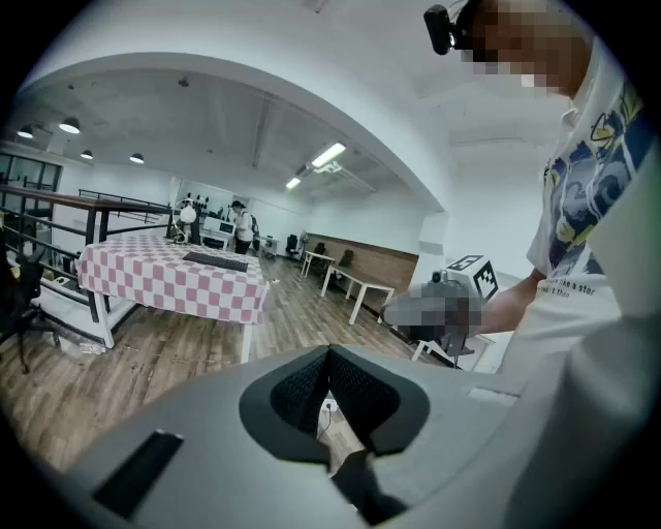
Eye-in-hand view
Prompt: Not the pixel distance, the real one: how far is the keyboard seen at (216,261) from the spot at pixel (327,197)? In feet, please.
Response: 19

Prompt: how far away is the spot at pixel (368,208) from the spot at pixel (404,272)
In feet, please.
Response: 7

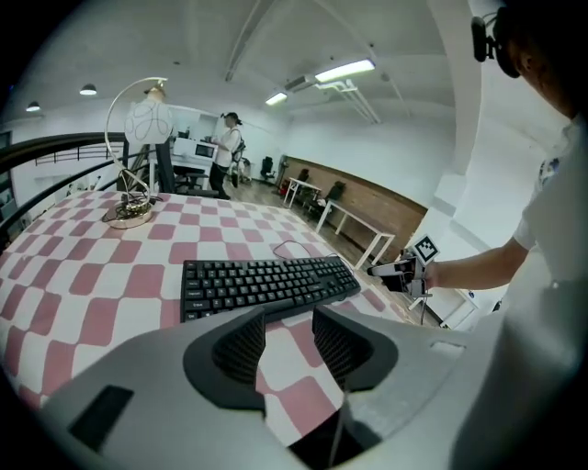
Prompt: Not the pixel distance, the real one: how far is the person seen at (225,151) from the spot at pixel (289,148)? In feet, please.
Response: 13

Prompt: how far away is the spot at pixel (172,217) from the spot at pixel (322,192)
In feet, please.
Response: 13

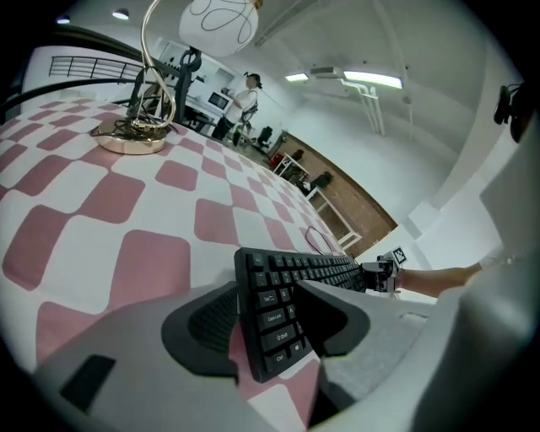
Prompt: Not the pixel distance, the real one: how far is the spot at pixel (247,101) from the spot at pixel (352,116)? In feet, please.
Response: 11

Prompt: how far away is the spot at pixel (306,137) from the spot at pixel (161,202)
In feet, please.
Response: 16

